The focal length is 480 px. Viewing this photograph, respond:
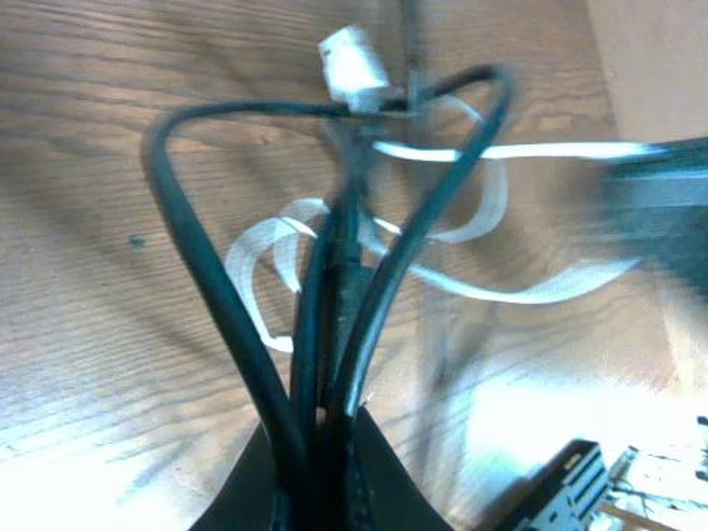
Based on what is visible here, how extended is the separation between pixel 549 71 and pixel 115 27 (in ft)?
1.97

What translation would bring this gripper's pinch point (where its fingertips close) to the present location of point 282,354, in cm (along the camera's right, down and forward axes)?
(-4.3, 3.0, 24.4)

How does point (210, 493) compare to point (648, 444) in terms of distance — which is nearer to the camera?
point (210, 493)

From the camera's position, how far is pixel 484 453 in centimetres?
47.6

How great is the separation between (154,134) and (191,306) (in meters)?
0.11

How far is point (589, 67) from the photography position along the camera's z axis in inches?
31.37

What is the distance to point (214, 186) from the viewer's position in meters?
0.33

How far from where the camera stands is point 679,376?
853 mm

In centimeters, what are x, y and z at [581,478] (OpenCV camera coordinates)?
(24.8, 23.4, 54.2)

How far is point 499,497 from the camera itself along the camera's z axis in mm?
480

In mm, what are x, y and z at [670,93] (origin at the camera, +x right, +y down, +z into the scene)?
(486, -266, 772)

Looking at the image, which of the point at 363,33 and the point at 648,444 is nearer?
the point at 363,33

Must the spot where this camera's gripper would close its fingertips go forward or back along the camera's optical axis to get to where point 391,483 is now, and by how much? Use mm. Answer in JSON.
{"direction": "back", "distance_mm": 29}

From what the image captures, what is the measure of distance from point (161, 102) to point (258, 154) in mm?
76

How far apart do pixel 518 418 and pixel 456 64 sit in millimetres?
393

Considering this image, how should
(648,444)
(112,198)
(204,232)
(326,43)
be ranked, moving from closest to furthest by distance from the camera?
(112,198), (204,232), (326,43), (648,444)

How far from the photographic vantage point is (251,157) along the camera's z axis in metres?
0.35

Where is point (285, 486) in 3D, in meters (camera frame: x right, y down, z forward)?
(-0.010, 0.032, 0.069)

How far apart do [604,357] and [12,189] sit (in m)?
0.70

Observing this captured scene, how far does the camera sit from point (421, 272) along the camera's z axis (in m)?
0.45

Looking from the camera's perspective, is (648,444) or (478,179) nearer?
(478,179)

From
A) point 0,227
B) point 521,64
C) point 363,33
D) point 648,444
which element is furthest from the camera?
point 648,444

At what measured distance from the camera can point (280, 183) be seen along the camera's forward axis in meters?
0.36

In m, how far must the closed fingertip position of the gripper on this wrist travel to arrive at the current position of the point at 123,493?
0.23

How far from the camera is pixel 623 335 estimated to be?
72.7 cm

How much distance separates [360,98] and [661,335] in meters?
0.69

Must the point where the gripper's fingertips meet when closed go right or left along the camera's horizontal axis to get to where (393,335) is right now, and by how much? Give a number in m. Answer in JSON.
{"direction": "right", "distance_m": 0.041}
